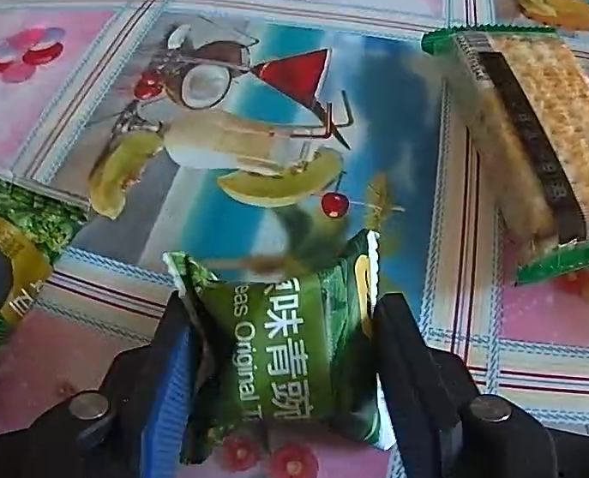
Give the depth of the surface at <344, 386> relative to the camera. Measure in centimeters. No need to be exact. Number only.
11
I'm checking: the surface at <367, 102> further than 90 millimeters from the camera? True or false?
true
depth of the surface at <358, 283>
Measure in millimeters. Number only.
112
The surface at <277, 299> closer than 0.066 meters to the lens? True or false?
false
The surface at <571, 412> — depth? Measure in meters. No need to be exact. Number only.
0.12
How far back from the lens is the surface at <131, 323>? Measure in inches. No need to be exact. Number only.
6
